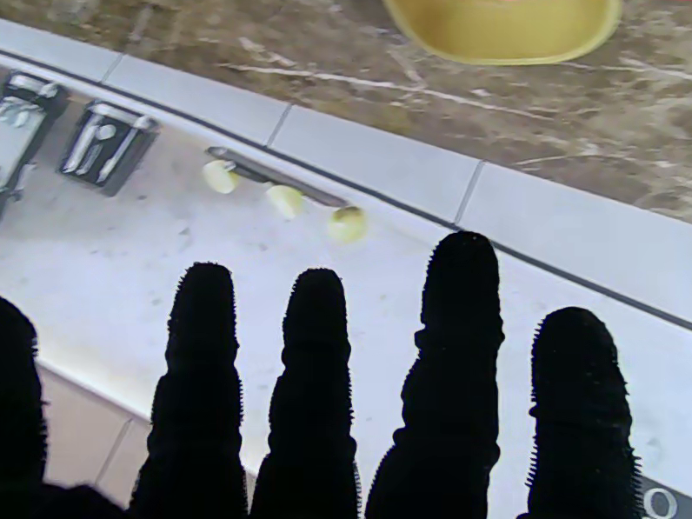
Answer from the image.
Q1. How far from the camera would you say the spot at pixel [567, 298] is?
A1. About 53.0 centimeters.

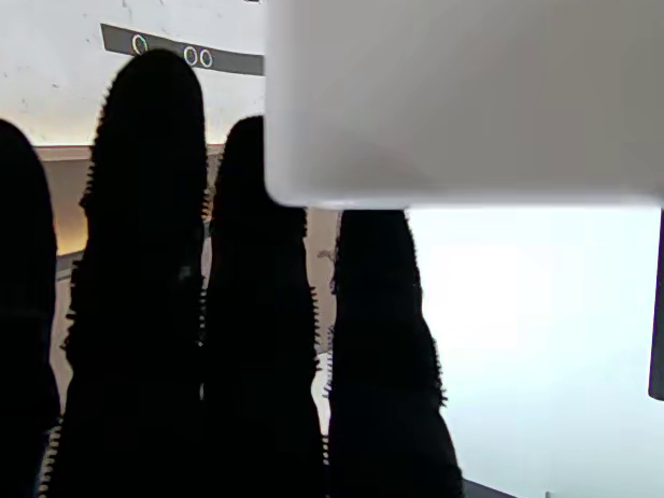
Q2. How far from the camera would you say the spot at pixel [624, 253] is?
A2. About 222.8 centimeters.

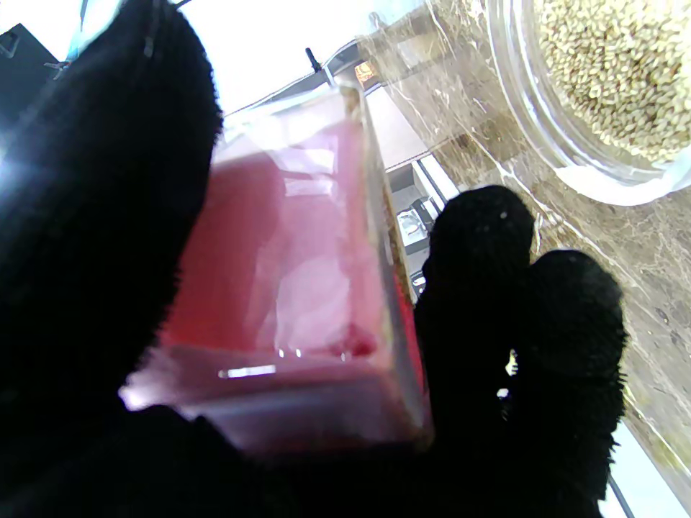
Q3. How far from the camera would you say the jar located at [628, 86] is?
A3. About 12.8 centimeters.

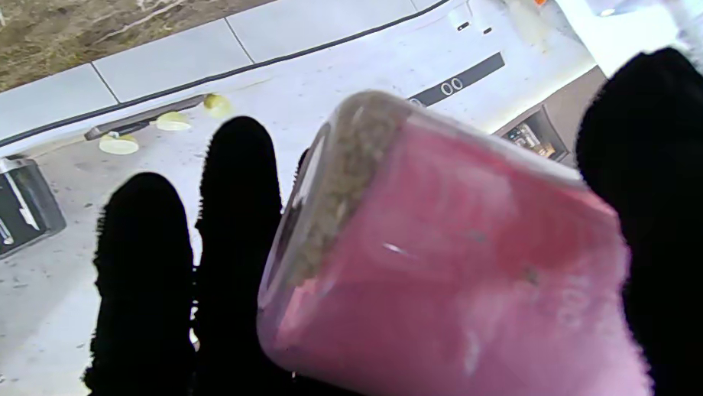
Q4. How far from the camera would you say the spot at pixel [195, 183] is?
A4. About 60.5 centimeters.

